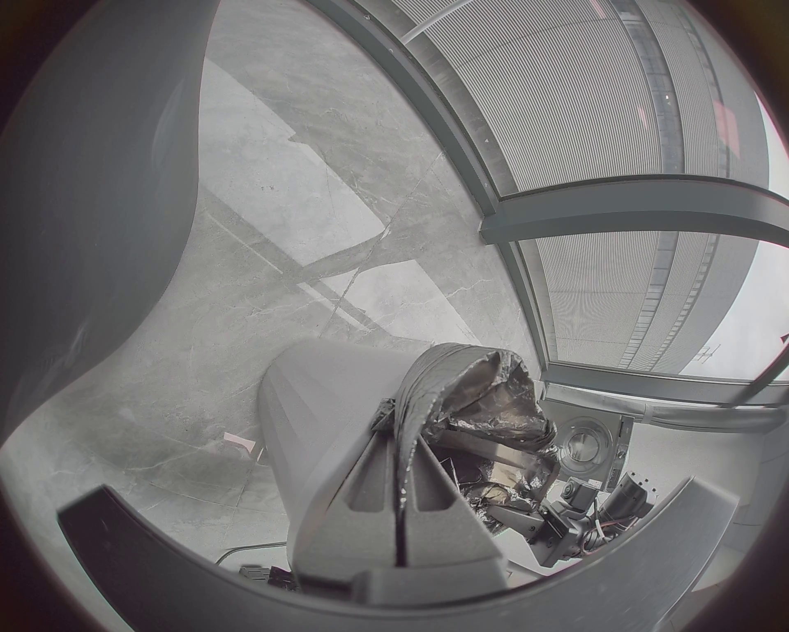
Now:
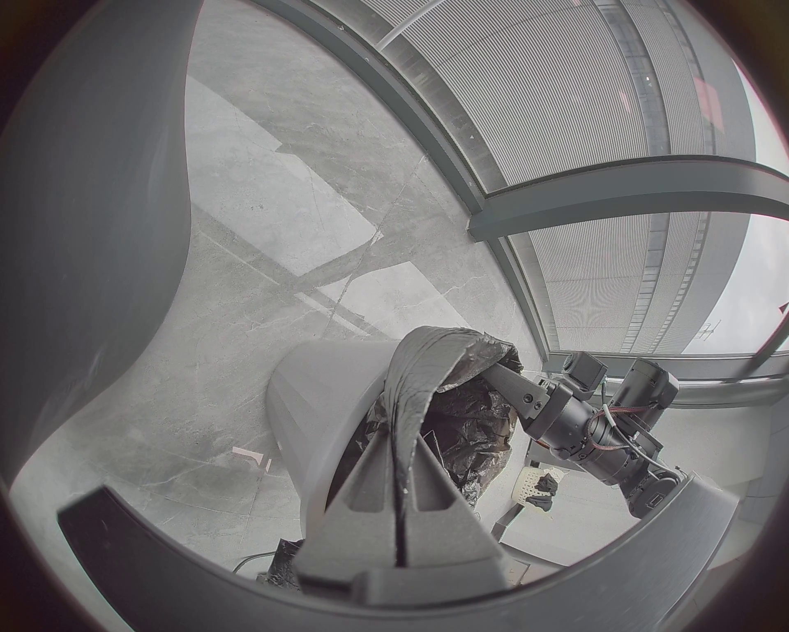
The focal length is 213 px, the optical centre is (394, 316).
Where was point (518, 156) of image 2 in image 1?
[532, 163]
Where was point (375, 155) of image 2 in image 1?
[393, 146]
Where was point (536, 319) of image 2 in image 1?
[539, 327]
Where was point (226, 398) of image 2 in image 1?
[220, 385]
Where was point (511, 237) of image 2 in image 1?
[521, 243]
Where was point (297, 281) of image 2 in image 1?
[302, 270]
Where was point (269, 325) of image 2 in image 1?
[271, 311]
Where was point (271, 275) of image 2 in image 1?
[277, 259]
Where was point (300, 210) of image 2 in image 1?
[312, 195]
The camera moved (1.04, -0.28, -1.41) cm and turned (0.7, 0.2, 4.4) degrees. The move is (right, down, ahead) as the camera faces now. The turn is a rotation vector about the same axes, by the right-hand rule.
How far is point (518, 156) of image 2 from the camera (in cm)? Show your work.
Same point in image 1: (532, 163)
Lens distortion: too large to triangulate
Depth ~ 48.8 cm
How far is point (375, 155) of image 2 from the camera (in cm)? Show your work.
Same point in image 1: (393, 146)
Lens distortion: too large to triangulate
Depth ~ 41.4 cm
